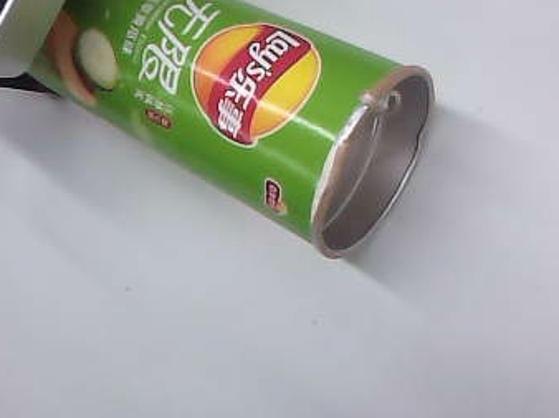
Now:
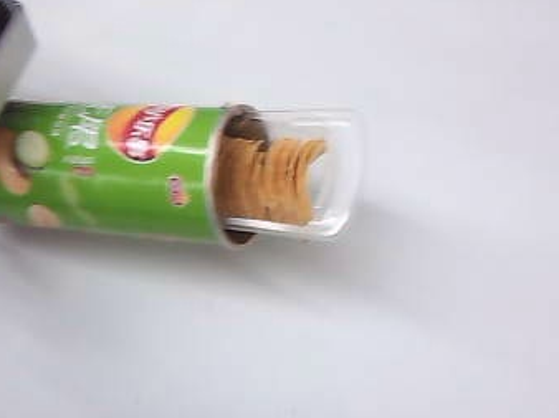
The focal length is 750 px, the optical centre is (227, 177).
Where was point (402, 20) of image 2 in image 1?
out of view
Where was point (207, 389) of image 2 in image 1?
[211, 279]
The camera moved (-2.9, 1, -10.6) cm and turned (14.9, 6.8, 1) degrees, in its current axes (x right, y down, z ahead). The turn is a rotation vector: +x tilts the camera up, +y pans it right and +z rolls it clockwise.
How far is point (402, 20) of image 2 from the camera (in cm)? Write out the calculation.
Match in image 1: out of view, so can't triangulate
Depth by eye ≈ 46.1 cm
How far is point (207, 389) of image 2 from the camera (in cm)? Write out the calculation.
Match in image 1: (211, 279)
Lens distortion: small
Corrected for the turn = (211, 279) rotated by (-14.9, -6.8, -1) degrees = (120, 493)
Parallax in y = 493 - 389 = 104 px
Pixels from centre = 493 - 177 = 316 px
Depth = (focal length * move down - pixels from centre * move ahead) / parallax = (750 * 1 - 316 * (-10.6)) / 104 = (750 - (-3349.6)) / 104 = 4099.6 / 104 = 39.4 cm
